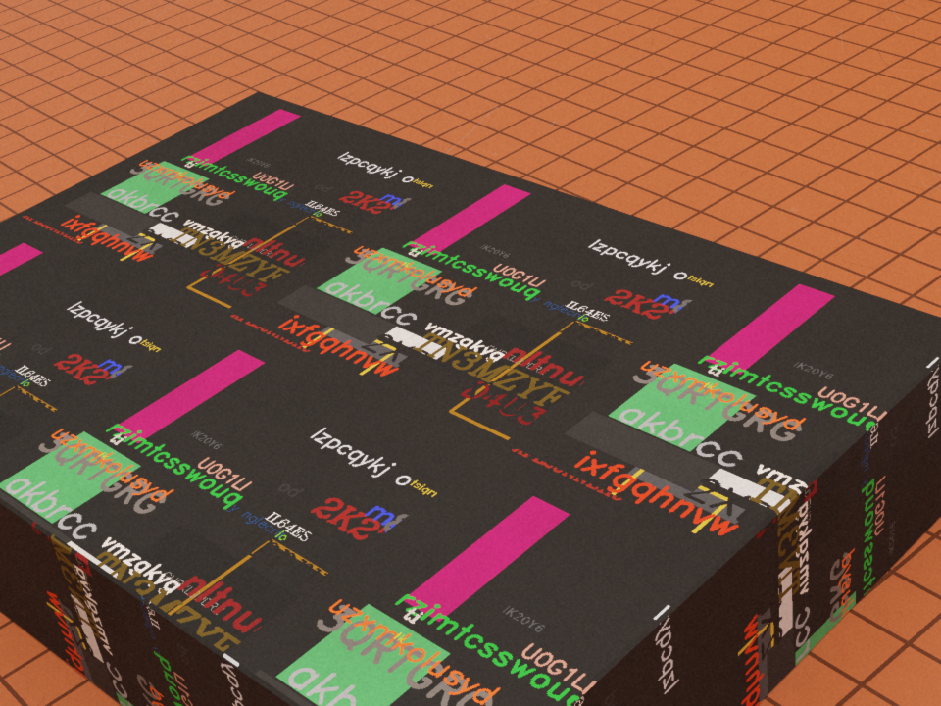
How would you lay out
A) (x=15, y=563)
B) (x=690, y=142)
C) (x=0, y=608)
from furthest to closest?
(x=690, y=142) > (x=0, y=608) > (x=15, y=563)

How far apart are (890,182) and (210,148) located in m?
0.24

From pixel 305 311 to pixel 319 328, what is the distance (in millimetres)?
11

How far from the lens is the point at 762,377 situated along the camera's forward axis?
0.38 meters

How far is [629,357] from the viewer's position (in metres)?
0.40

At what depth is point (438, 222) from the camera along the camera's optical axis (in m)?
0.47

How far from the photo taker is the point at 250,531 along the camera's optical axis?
0.36m

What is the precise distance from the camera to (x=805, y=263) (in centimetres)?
52.2

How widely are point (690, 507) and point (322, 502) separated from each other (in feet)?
0.28

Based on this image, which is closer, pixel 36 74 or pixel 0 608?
pixel 0 608

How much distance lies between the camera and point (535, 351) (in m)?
0.40

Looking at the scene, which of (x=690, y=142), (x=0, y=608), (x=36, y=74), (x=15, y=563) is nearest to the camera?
(x=15, y=563)

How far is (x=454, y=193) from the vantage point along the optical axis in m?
0.48

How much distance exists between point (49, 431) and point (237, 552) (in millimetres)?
77

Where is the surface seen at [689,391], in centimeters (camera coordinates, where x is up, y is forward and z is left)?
(-0.9, 38.2, -5.3)

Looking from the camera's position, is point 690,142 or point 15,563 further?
point 690,142

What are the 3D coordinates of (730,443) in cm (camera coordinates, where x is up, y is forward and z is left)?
(-2.1, 36.3, -6.0)

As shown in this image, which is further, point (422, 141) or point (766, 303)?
point (422, 141)

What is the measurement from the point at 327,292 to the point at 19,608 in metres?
0.12

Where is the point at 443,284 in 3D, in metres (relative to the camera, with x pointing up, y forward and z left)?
(0.019, 0.437, 0.007)

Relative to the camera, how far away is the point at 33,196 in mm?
633

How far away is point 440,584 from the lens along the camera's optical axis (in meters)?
0.34

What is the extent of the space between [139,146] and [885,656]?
404 millimetres
